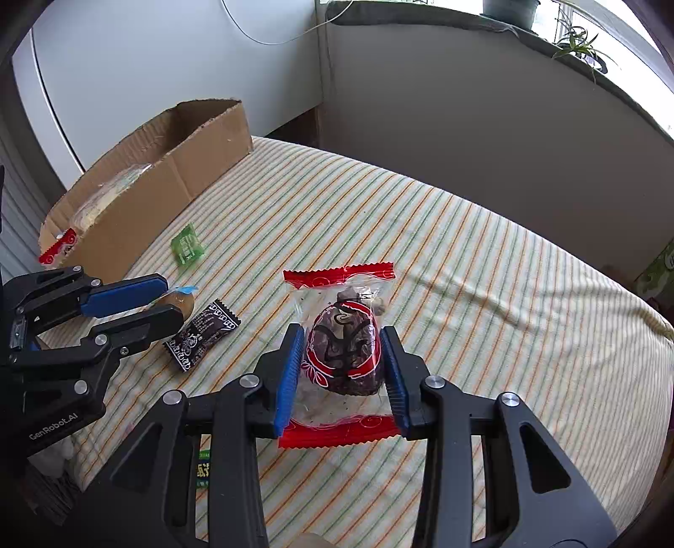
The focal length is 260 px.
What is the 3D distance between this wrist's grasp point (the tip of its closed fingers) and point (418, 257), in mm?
83

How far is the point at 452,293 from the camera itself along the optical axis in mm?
157

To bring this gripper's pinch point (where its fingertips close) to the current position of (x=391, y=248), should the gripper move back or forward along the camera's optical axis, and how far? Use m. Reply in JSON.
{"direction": "forward", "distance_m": 0.051}

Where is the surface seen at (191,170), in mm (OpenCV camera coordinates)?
(-136, -89, 201)

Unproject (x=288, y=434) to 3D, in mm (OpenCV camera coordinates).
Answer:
(-20, 67, 87)

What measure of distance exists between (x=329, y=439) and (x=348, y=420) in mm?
11

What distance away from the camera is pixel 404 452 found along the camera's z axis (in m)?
0.11

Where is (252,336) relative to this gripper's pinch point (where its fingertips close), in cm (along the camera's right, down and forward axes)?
(-5.3, 0.6, 2.0)

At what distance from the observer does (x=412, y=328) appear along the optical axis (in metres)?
0.15

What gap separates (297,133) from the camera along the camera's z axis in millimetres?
725

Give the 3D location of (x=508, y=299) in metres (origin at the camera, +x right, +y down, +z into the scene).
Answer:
(0.118, 0.023, 0.151)

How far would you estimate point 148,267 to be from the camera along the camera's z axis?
182mm

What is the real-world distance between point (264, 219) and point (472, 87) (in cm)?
52.5

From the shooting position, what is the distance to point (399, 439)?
112mm

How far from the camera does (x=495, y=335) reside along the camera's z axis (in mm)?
139

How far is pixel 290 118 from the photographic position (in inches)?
23.41

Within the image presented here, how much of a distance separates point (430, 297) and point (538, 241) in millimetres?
128

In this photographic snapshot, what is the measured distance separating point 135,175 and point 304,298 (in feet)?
0.82

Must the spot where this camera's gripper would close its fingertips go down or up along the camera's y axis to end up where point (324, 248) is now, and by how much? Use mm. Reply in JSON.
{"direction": "up", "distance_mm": 49}

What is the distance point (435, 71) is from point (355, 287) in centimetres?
56.8

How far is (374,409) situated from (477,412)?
44 mm

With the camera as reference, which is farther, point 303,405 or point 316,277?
point 316,277

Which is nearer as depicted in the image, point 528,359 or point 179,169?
point 528,359

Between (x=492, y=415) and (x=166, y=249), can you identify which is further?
(x=166, y=249)

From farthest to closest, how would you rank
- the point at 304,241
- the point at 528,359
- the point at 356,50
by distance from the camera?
the point at 356,50
the point at 304,241
the point at 528,359

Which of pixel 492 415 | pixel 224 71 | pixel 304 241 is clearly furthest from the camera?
pixel 224 71

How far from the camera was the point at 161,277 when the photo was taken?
0.13 metres
